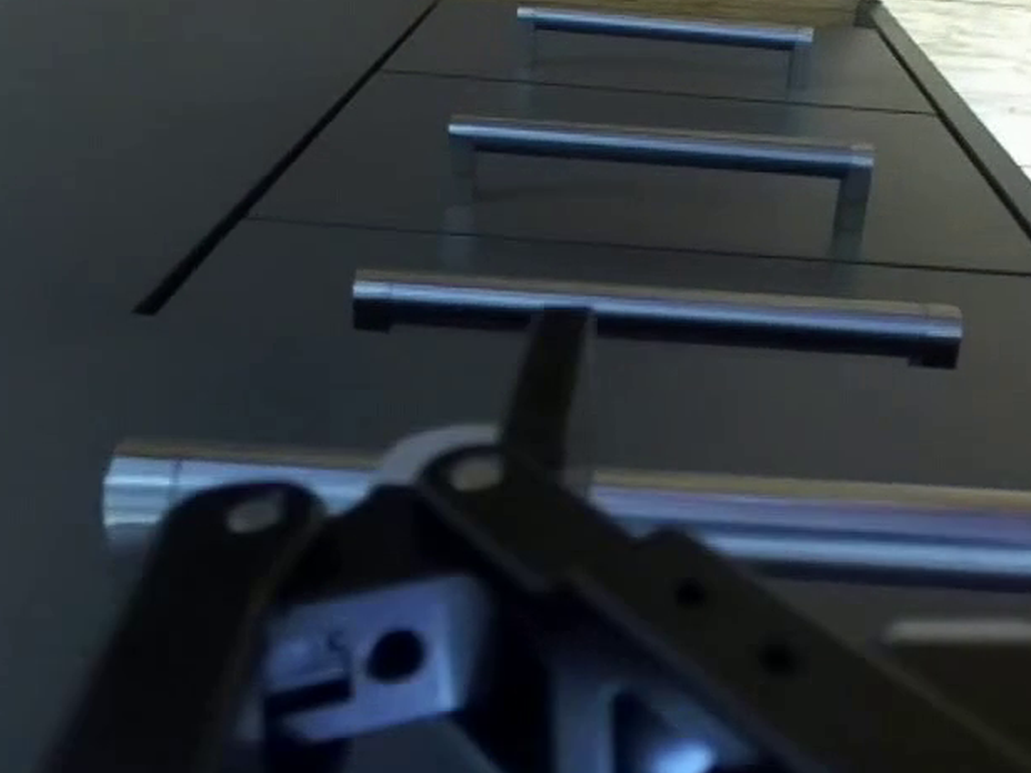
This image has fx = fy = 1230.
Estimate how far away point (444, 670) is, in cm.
11.6
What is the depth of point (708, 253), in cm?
47.6
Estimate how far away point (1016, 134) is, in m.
1.07
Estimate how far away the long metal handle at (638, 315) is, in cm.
34.6
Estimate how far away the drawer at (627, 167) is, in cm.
56.7
